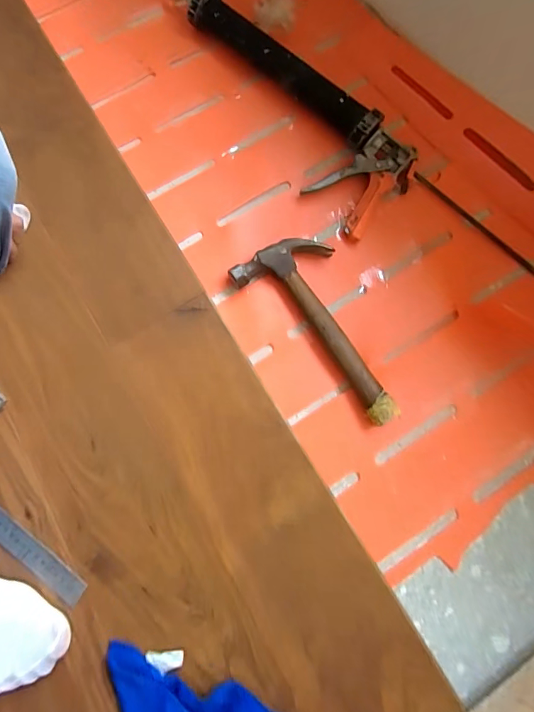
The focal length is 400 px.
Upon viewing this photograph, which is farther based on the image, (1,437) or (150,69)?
(150,69)

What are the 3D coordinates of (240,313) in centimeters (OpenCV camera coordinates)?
(-4.2, -6.9, 56.6)

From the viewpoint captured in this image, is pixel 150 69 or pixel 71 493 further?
pixel 150 69

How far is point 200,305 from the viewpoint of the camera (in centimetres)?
54.8

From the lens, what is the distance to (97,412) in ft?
1.72

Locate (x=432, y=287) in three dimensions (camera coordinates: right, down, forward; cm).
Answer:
(23.2, -11.1, 59.9)

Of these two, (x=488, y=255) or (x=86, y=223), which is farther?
(x=488, y=255)

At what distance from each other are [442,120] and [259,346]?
456 millimetres

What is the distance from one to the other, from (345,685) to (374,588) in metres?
0.10

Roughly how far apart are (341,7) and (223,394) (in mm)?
683

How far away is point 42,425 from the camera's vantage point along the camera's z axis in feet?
1.69

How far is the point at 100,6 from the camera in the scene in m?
0.58

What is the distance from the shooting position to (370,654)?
52.7 centimetres

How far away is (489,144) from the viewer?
23.22 inches

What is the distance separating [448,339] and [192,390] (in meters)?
0.36

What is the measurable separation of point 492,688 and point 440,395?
30.7 cm

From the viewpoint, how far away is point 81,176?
535 millimetres

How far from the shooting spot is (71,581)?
50.2cm

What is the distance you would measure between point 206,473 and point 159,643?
0.18 m

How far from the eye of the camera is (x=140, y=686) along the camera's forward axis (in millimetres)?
496

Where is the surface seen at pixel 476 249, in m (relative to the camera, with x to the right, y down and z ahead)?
(0.303, -0.169, 0.611)
